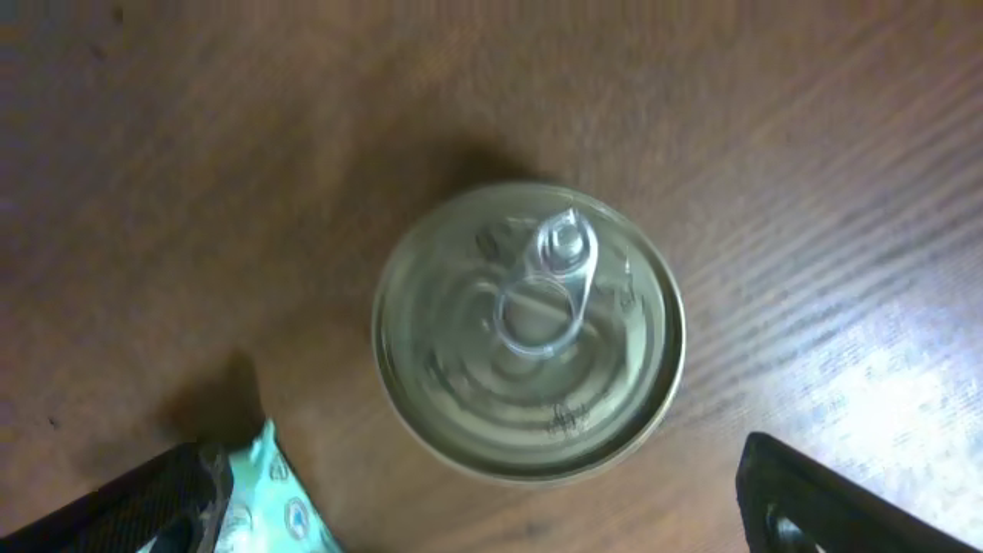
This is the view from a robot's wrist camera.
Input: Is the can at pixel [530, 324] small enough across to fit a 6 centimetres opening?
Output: nope
